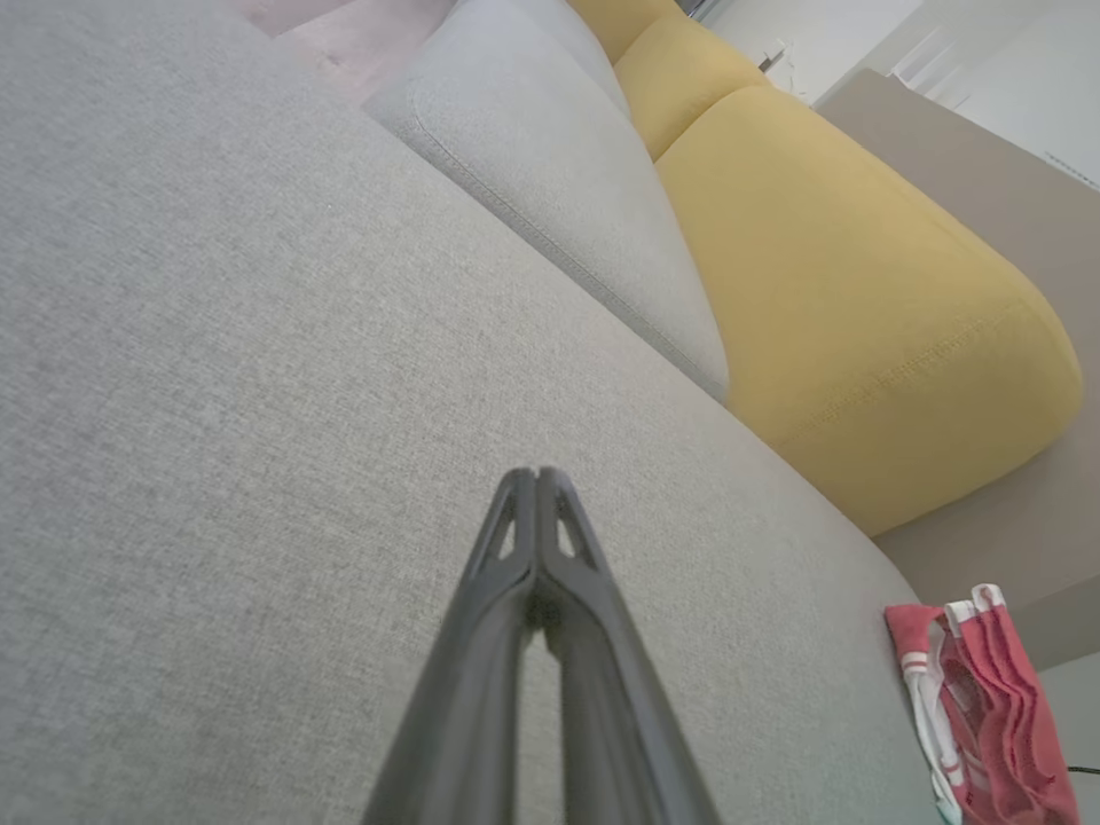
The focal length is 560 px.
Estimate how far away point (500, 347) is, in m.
0.29
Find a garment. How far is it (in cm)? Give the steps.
Pixel: (981, 710)
Opposite edges: (916, 734), (1045, 698)
Span in the image = sqrt((1045 - 916)^2 + (734 - 698)^2) = 134 px
Physical span: about 8.5 cm
Depth = focal length * physical span / span in the image = 560 * 8.5 / 134 = 35.5 cm
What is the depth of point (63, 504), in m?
0.13
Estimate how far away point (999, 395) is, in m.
0.66
